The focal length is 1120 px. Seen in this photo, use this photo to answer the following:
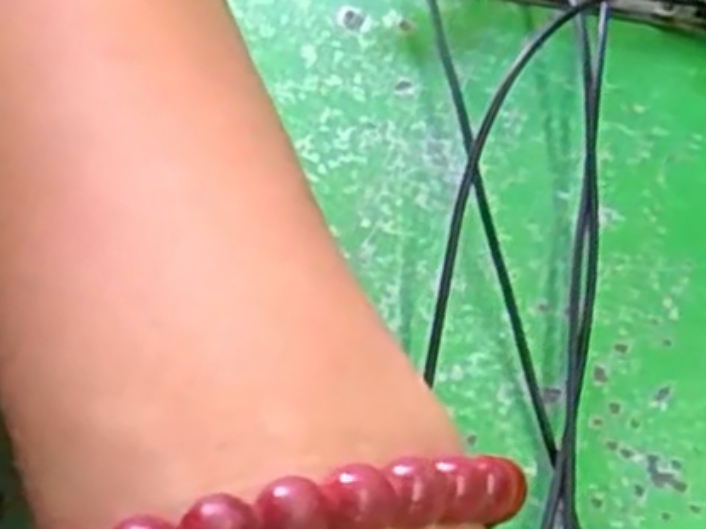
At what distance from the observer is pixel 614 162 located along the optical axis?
240 millimetres

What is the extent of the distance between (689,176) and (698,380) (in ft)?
0.158

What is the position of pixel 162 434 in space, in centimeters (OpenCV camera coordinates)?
(-2.0, 1.8, 12.4)

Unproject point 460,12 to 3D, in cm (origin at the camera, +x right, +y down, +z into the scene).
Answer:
(2.5, -5.8, 26.1)

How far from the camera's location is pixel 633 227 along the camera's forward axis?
23.1 cm

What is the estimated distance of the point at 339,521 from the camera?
0.118 meters

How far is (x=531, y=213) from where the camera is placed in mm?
236

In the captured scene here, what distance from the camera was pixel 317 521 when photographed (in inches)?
4.58

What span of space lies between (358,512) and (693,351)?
0.119 metres

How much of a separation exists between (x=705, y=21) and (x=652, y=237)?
0.055 meters

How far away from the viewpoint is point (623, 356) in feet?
0.715

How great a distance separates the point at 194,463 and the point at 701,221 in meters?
0.144

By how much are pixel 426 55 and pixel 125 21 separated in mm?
102

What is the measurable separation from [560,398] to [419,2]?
105 mm

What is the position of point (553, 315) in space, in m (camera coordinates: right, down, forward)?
(0.041, 0.010, 0.224)

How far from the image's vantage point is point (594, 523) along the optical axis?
202 mm

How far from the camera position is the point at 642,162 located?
240mm

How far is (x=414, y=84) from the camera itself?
25.5 cm
